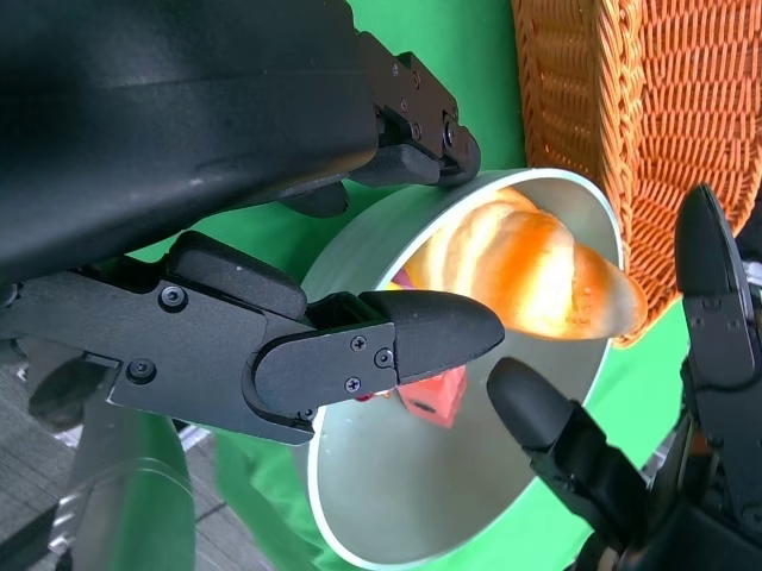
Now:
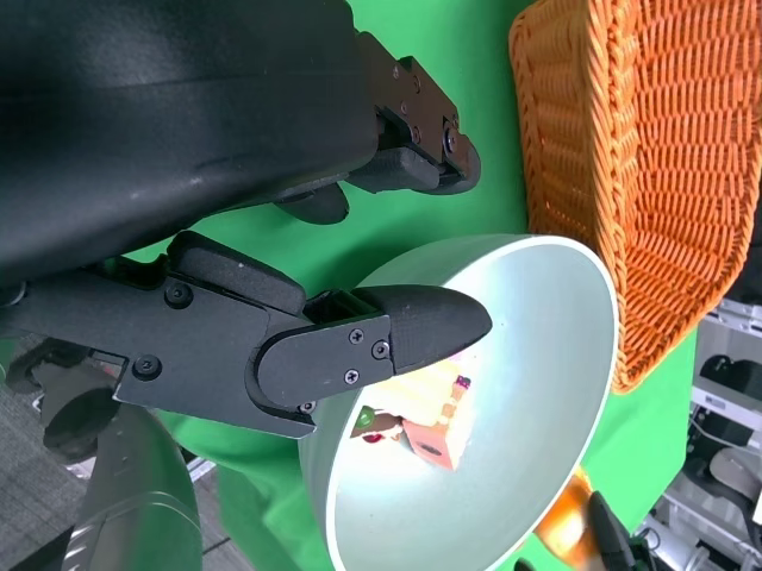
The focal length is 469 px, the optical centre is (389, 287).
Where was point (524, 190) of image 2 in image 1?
[522, 133]
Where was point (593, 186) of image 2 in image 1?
[598, 119]
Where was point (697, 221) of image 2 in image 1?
[703, 167]
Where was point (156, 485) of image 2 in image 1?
[144, 451]
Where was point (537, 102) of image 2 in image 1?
[537, 31]
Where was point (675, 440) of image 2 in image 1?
[670, 397]
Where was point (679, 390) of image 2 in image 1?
[675, 347]
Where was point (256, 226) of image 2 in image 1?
hidden
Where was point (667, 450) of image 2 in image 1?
[662, 405]
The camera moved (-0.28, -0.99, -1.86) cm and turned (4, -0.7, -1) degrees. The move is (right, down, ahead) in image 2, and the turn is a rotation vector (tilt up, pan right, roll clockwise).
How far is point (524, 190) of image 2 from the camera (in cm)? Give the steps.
In image 1: (522, 133)
Lens distortion: small
Without the rotation = (522, 133) rotated by (-4, 0.7, 1) degrees = (528, 170)
Parallax in y = 170 − 190 = -20 px
Pixels from centre = 170 − 287 = -117 px
Depth = (focal length × move down − pixels from centre × move ahead) / parallax = (469 × (-0.99) − (-117) × (-1.86)) / (-20) = (-464.31 − 217.62) / (-20) = -681.93 / (-20) = 34.1 cm
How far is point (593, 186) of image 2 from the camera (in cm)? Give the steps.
In image 1: (598, 119)
Lens distortion: small
Without the rotation = (598, 119) rotated by (-4, 0.7, 1) degrees = (603, 158)
Parallax in y = 158 − 186 = -28 px
Pixels from centre = 158 − 287 = -129 px
Depth = (focal length × move down − pixels from centre × move ahead) / parallax = (469 × (-0.99) − (-129) × (-1.86)) / (-28) = (-464.31 − 239.94) / (-28) = -704.25 / (-28) = 25.2 cm
